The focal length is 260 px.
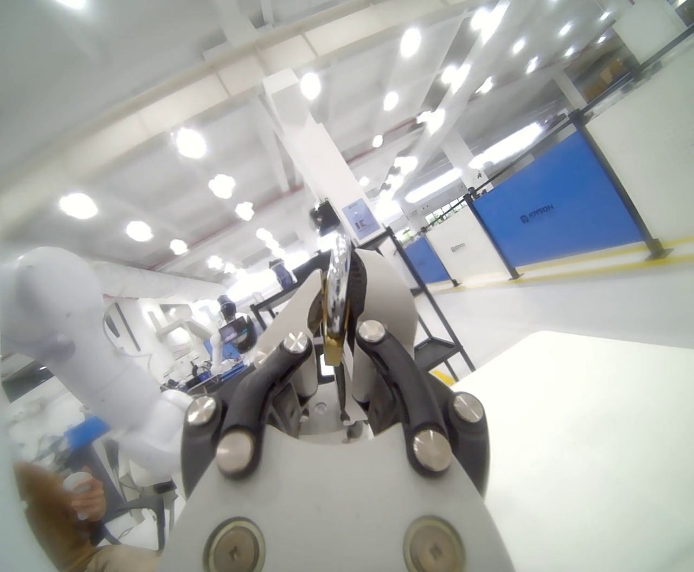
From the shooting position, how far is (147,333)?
517.9 cm

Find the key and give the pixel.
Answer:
[338, 276]

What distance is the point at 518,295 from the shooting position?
2597mm

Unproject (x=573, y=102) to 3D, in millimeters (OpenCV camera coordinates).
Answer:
(4645, -3465, 4855)

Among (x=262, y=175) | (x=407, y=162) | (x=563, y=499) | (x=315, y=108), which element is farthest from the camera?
(x=407, y=162)

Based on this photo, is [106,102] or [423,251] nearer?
[106,102]

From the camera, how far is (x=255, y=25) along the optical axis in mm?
2698

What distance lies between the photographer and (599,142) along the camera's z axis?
163.2 cm

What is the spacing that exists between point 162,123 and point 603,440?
11.635 feet

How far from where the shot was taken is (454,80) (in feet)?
13.724

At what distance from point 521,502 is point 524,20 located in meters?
5.863

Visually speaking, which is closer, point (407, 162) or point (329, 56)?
point (329, 56)

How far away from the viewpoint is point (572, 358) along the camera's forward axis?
0.467 meters

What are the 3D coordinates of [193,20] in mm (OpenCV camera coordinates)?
(-1430, -2430, 2298)

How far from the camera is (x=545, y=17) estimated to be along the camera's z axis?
144.21 inches

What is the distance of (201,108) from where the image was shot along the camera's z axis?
2.567 metres

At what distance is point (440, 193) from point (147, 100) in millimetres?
5634

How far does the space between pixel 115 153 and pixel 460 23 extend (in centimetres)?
454.7
